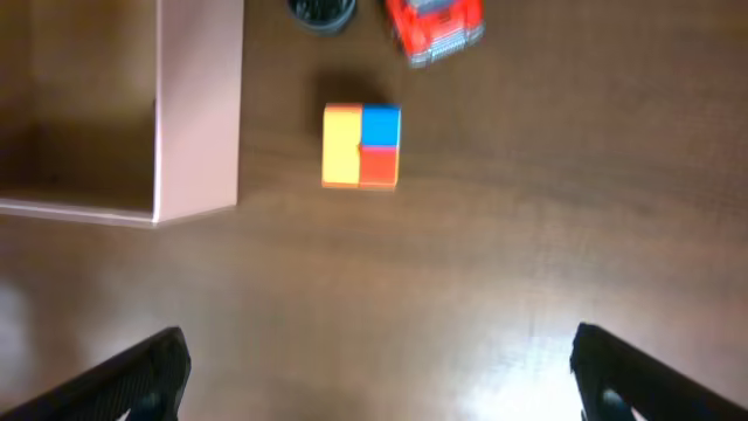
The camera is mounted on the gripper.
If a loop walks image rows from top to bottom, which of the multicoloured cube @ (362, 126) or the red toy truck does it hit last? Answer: the multicoloured cube
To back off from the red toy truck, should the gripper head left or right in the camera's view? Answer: left
